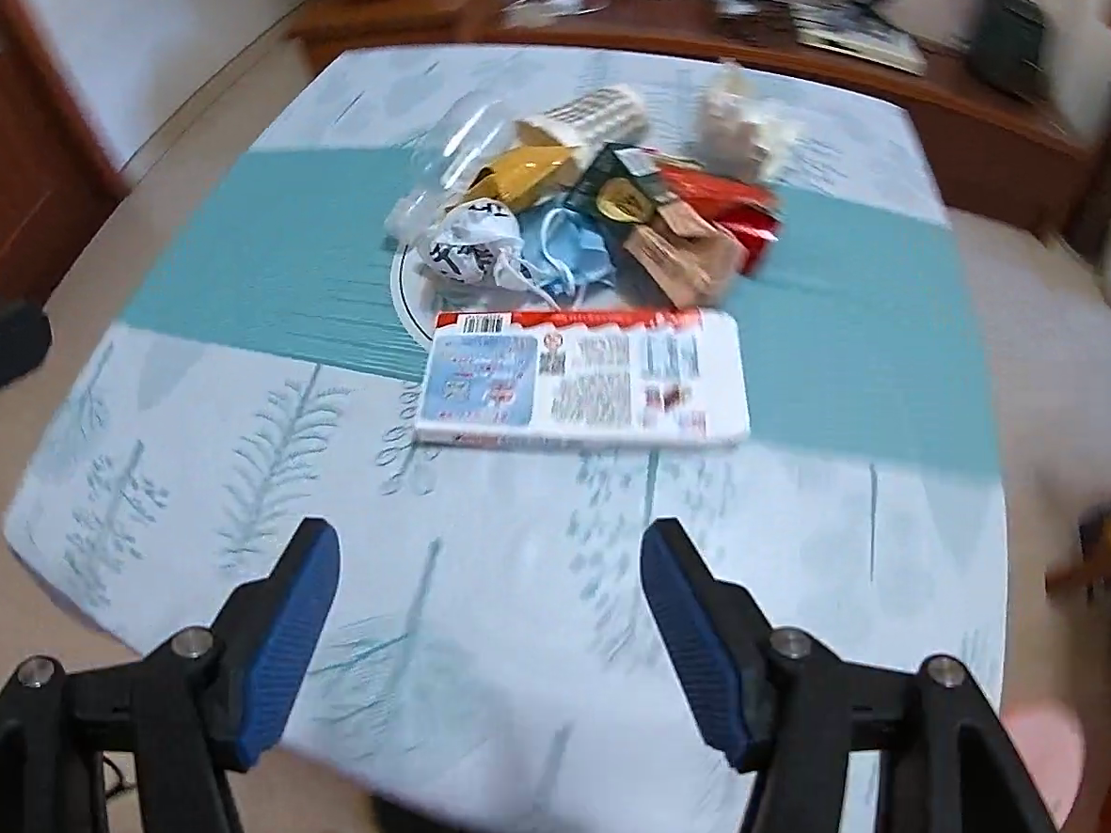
Say the depth of the flat printed box at pixel (587, 379). Give it in centimeters. A rough figure will do.
approx. 31cm

Before I go further, how long is the flat printed box at pixel (587, 379)? Give it in centimeters. A rough figure will do.
approx. 18cm

